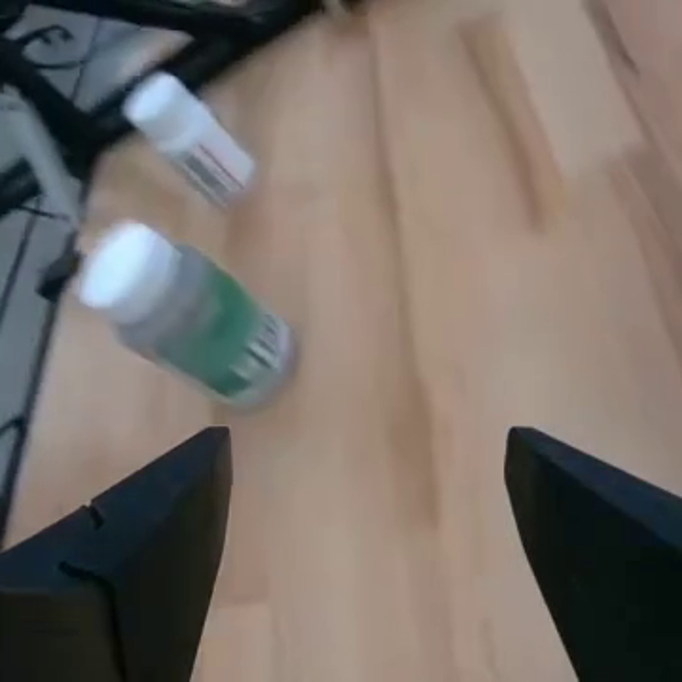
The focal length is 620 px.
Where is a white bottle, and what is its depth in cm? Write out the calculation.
Pixel: (167, 114)
Endpoints: (139, 84), (243, 188)
Size in pixels = √((243 - 139)² + (188 - 84)²) = 147 px
Real size ≈ 10.3 cm
Distance = focal length · real size / size in pixels = 620 · 10.3 / 147 = 43.4 cm
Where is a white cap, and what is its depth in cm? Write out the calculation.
Pixel: (125, 285)
Endpoints: (107, 312), (153, 232)
Size in pixels = √((153 - 107)² + (312 - 232)²) = 92 px
Real size ≈ 4.5 cm
Distance = focal length · real size / size in pixels = 620 · 4.5 / 92 = 30.3 cm
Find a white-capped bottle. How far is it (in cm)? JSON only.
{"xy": [180, 309], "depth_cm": 30.5}
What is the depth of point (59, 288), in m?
0.58
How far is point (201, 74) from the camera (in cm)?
60.0
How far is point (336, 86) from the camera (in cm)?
48.2
